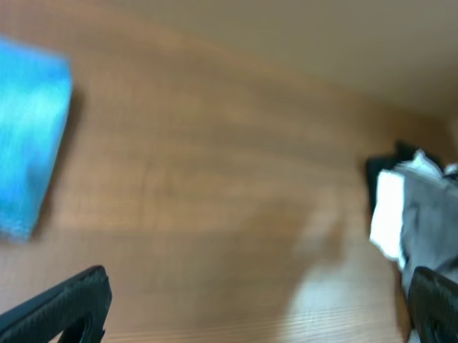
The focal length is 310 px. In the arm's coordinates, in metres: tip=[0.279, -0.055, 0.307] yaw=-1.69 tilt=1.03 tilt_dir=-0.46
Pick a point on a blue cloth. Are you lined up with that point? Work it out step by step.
Blue cloth: at (11, 77)
Spot straight below the gripper: (121, 317)
Error right in the picture ≈ -0.175 m
Error up in the picture ≈ 0.246 m
Picture right, in the arm's axes = (cos(yaw), sin(yaw)) = (cos(-1.69), sin(-1.69)) = (-0.119, -0.993)
Picture up, in the arm's axes = (-sin(yaw), cos(yaw)) = (0.993, -0.119)
Move = error right × picture right + error up × picture up = -0.175 × (-0.119, -0.993) + 0.246 × (0.993, -0.119) = (0.265, 0.145) m
New position = tip + move = (0.279, -0.055) + (0.265, 0.145) = (0.544, 0.090) m
Distance to move = √(0.265² + 0.145²) = 0.302 m
Lined up (within 0.02 m)? 0.302 ≥ 0.02, so no
